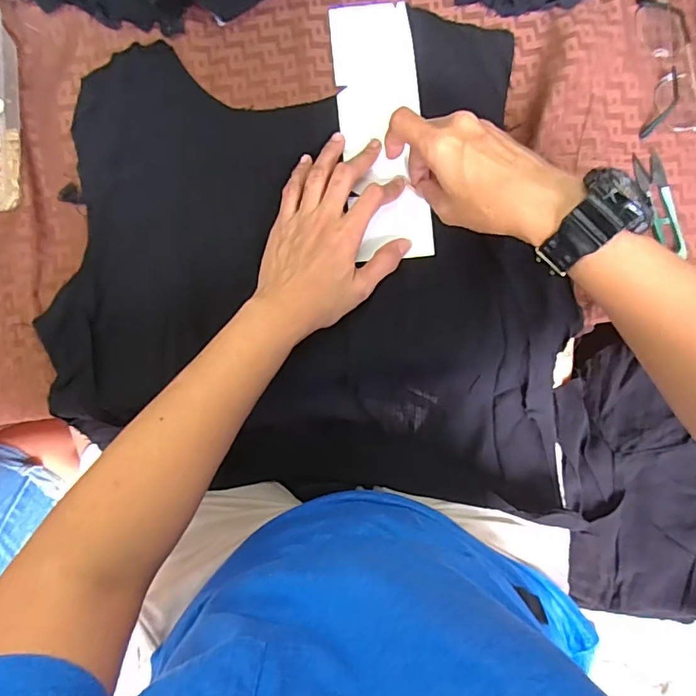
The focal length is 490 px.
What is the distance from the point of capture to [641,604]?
513 mm

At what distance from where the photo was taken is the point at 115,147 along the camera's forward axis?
16.82 inches

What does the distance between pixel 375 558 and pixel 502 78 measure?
1.364ft

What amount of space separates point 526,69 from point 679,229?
0.20 metres

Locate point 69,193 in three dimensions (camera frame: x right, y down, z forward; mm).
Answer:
(-242, -134, 422)

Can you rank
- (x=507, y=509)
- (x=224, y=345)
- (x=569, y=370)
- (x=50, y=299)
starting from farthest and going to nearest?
(x=569, y=370), (x=507, y=509), (x=50, y=299), (x=224, y=345)

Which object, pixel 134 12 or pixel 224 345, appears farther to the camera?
pixel 134 12

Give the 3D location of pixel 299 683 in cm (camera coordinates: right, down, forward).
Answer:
(-2.5, 17.5, 25.3)

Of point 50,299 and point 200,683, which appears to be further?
point 50,299

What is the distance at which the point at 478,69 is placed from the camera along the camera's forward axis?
0.44 metres

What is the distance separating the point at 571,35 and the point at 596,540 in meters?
0.49

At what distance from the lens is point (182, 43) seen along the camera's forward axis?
433 millimetres

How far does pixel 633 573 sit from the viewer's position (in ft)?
1.69

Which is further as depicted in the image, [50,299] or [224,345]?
[50,299]

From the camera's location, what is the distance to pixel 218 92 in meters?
0.43

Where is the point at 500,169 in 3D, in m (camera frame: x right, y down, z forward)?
(0.101, -0.118, 0.324)

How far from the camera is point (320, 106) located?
1.423 feet

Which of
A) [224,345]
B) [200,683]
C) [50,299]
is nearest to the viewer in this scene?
[200,683]

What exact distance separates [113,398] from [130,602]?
6.43 inches

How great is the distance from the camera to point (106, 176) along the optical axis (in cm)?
42.3

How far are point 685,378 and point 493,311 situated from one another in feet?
0.51

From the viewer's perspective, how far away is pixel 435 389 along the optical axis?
1.597ft

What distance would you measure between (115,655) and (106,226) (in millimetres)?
318
